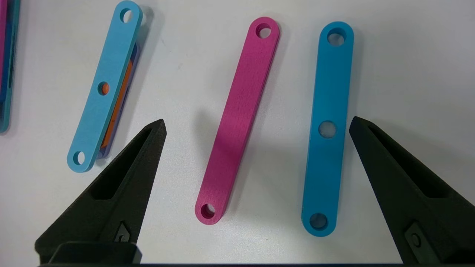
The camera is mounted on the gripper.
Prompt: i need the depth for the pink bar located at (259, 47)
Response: About 14 centimetres from the camera.

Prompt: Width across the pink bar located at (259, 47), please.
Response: That'd be about 2 centimetres.

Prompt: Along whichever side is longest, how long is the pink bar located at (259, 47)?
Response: It measures roughly 13 centimetres.

